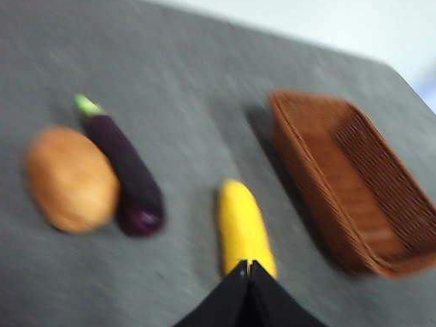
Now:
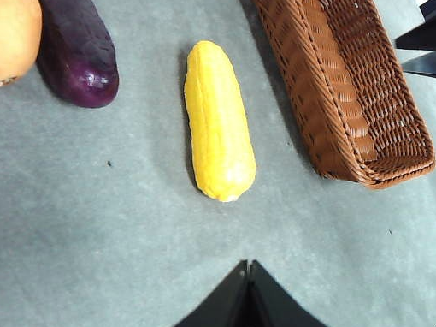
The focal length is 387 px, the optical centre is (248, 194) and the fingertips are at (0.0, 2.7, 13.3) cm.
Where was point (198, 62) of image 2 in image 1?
[225, 196]
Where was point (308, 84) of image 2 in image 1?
[320, 201]
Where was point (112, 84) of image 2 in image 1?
[161, 218]
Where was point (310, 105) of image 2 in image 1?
[326, 217]
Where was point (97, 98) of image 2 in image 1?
[150, 229]
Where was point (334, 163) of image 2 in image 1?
[352, 260]
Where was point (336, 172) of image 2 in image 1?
[357, 268]
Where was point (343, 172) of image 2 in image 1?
[360, 266]
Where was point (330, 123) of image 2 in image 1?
[341, 228]
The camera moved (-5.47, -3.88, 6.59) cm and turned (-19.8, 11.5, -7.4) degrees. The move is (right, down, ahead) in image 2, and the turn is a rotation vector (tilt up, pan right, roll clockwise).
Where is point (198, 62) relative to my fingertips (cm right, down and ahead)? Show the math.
Same point in image 1: (225, 196)
Lens distortion: small
With the camera's turn undone = (225, 196) rotated by (19.8, -11.5, 7.4) degrees = (150, 46)
Shift in x = 150 - 198 = -48 px
Pixels from centre = 150 - 248 = -98 px
Depth = (focal length * move right - pixels from centre * move ahead) / shift = (387 * (-5.47) - (-98) * 6.59) / (-48) = (-2116.89 - (-645.82)) / (-48) = -1471.07 / (-48) = 30.6 cm
Right of the camera = (x - centre x) * depth / focal length = (198 - 248) * 30.6 / 387 = -4.0 cm
Down from the camera = (y - centre y) * depth / focal length = (62 - 194) * 30.6 / 387 = -10.4 cm
Offset = (right, down, depth) - fingertips = (-4.0, -10.4, 30.6) - (0.0, 2.7, 13.3) = (-4.0, -13.1, 17.3) cm
Between the fingers? no
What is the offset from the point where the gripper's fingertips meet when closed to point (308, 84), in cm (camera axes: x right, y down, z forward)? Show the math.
Same point in image 1: (320, 201)
Lens distortion: small
With the camera's turn undone = (320, 201) rotated by (19.8, -11.5, 7.4) degrees = (250, 68)
Shift in x = 250 - 308 = -58 px
Pixels from centre = 250 - 248 = 2 px
Depth = (focal length * move right - pixels from centre * move ahead) / shift = (387 * (-5.47) - 2 * 6.59) / (-58) = (-2116.89 - 13.18) / (-58) = -2130.07 / (-58) = 36.7 cm
Right of the camera = (x - centre x) * depth / focal length = (308 - 248) * 36.7 / 387 = 5.7 cm
Down from the camera = (y - centre y) * depth / focal length = (84 - 194) * 36.7 / 387 = -10.4 cm
Offset = (right, down, depth) - fingertips = (5.7, -10.4, 36.7) - (0.0, 2.7, 13.3) = (5.7, -13.1, 23.4) cm
Between the fingers? no
